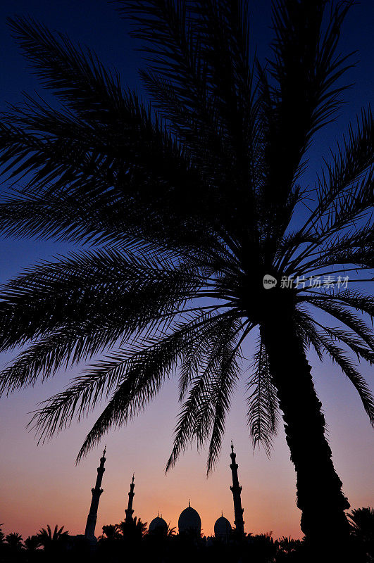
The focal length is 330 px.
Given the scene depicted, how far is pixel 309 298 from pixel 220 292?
1.59 m

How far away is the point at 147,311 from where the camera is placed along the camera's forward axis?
4648 millimetres

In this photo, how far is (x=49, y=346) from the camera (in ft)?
15.0

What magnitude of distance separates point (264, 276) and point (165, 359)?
208 cm

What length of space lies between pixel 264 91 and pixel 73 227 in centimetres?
290

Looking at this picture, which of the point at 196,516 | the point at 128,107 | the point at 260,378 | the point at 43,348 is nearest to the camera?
the point at 128,107

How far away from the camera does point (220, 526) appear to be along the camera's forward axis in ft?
99.4

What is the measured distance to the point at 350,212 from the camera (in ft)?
14.6

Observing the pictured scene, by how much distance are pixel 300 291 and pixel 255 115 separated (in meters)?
2.72

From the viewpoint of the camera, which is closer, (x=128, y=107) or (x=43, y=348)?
(x=128, y=107)

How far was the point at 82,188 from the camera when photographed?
377 centimetres

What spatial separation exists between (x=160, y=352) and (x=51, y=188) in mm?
2888

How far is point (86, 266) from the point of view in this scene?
443 cm

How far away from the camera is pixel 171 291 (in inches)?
186

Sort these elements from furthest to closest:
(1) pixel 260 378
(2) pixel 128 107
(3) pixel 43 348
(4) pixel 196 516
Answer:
1. (4) pixel 196 516
2. (1) pixel 260 378
3. (3) pixel 43 348
4. (2) pixel 128 107

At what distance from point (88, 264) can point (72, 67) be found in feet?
7.44

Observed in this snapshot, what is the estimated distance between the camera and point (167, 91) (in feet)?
15.0

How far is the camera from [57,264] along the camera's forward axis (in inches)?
175

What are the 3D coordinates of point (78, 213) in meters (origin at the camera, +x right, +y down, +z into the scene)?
(-1.36, -0.85, 4.20)

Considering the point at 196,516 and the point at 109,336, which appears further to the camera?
the point at 196,516

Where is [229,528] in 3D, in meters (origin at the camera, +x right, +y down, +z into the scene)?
(3.63, 21.18, 28.73)

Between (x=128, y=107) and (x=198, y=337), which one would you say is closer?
(x=128, y=107)

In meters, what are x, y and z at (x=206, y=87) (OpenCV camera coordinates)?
(0.22, -2.17, 3.75)
